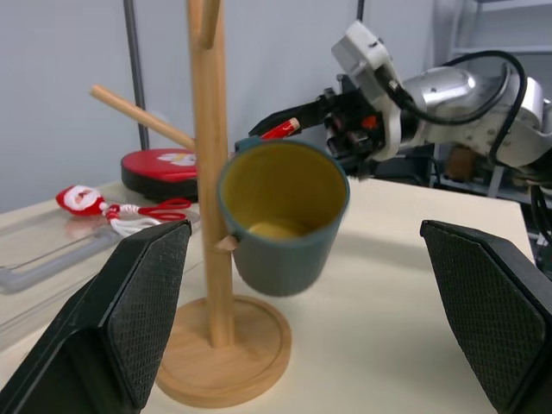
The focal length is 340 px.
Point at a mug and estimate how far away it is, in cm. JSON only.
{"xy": [285, 216], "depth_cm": 27.2}
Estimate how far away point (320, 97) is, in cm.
31.3
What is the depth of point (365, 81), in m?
0.267
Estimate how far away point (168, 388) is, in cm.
25.6
